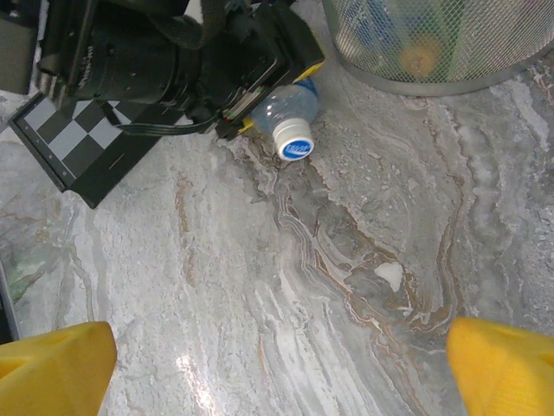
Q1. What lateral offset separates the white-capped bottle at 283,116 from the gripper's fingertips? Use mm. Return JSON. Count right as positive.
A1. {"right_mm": 4}

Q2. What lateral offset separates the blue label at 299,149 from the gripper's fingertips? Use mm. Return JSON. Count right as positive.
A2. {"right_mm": 17}

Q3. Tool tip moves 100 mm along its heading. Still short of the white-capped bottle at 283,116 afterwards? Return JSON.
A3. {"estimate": true}

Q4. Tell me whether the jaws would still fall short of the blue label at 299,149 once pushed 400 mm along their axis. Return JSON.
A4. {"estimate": false}

